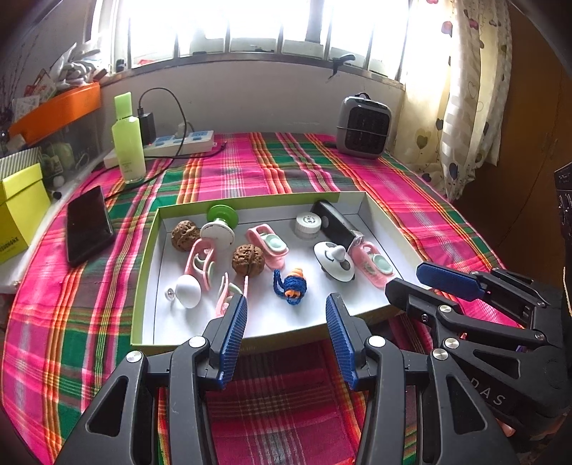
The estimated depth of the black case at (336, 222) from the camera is 0.218 m.
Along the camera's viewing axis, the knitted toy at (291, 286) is 0.169 m out.
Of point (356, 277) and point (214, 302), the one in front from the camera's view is point (214, 302).
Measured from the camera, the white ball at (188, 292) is 0.152 m away.
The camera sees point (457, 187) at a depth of 0.740 m.
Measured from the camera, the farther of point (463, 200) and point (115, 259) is point (463, 200).
